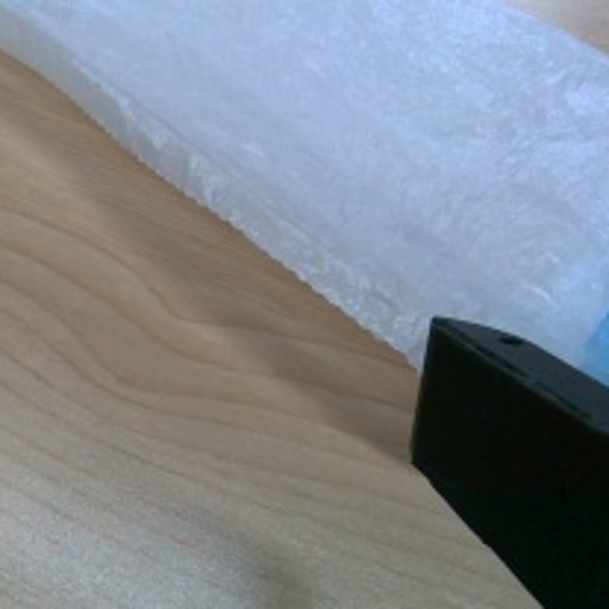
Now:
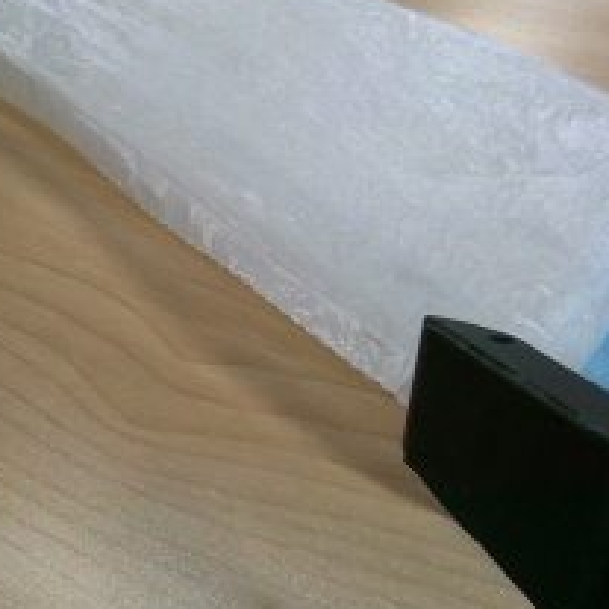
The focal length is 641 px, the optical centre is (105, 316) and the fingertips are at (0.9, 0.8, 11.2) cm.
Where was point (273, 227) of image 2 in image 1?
[277, 181]
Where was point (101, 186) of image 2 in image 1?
[94, 137]
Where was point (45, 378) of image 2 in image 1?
[33, 335]
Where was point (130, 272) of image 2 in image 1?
[124, 227]
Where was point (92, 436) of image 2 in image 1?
[82, 396]
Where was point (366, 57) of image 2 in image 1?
[373, 12]
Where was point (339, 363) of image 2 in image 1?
[345, 323]
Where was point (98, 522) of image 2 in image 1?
[87, 484]
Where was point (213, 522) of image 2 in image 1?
[207, 486]
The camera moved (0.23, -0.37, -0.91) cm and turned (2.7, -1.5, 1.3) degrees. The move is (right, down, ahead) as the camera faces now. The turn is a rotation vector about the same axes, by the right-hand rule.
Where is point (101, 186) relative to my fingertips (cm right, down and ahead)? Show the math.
Same point in image 1: (94, 137)
Lens distortion: small
With the camera's turn undone = (94, 137) rotated by (-2.7, 1.5, -1.3) degrees = (107, 169)
Parallax in y = 169 - 186 = -17 px
Pixels from centre = 169 - 316 = -147 px
Depth = (focal length · move down - pixels from centre · move ahead) / parallax = (641 · (-0.37) - (-147) · (-0.91)) / (-17) = (-237.17 - 133.77) / (-17) = -370.94 / (-17) = 21.8 cm
Right of the camera = (x - centre x) · depth / focal length = (101 - 105) · 21.8 / 641 = -0.1 cm
Down from the camera = (y - centre y) · depth / focal length = (186 - 316) · 21.8 / 641 = -4.4 cm
From the fingertips = (right, down, depth) - fingertips = (-0.1, -4.4, 21.8) - (0.9, 0.8, 11.2) = (-1.0, -5.2, 10.6) cm
Would closing now pinch that exact spot? no
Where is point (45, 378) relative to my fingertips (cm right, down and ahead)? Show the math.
Same point in image 1: (33, 335)
Lens distortion: small
With the camera's turn undone = (33, 335) rotated by (-2.7, 1.5, -1.3) degrees = (51, 367)
Parallax in y = 367 - 378 = -11 px
Pixels from centre = 367 - 316 = 51 px
Depth = (focal length · move down - pixels from centre · move ahead) / parallax = (641 · (-0.37) - 51 · (-0.91)) / (-11) = (-237.17 - (-46.41)) / (-11) = -190.76 / (-11) = 17.3 cm
Right of the camera = (x - centre x) · depth / focal length = (45 - 105) · 17.3 / 641 = -1.6 cm
Down from the camera = (y - centre y) · depth / focal length = (378 - 316) · 17.3 / 641 = 1.7 cm
From the fingertips = (right, down, depth) - fingertips = (-1.6, 1.7, 17.3) - (0.9, 0.8, 11.2) = (-2.5, 0.9, 6.1) cm
Would closing now pinch that exact spot? no
